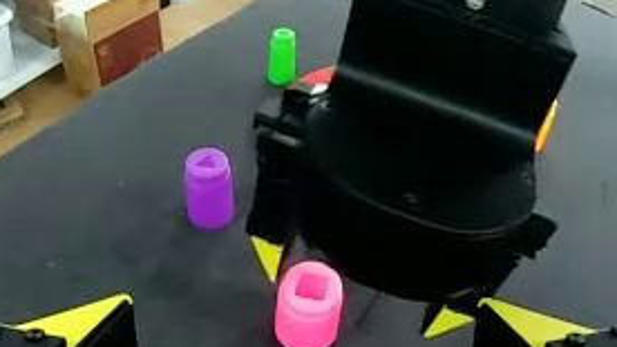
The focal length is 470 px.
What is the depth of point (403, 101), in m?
0.132
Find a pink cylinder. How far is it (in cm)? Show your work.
Position in the image: (309, 292)
Edges: (276, 304), (340, 312)
Size in the image = √((340 − 276)² + (312 − 304)²) = 64 px
True size ≈ 3.6 cm
Distance from the camera = focal length × true size / size in the image = 470 × 3.6 / 64 = 26.4 cm
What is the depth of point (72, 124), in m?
0.424
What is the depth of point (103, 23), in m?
1.476
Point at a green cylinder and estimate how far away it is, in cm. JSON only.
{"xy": [285, 41], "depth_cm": 48.1}
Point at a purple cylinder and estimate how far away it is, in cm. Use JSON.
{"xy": [206, 169], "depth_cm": 32.2}
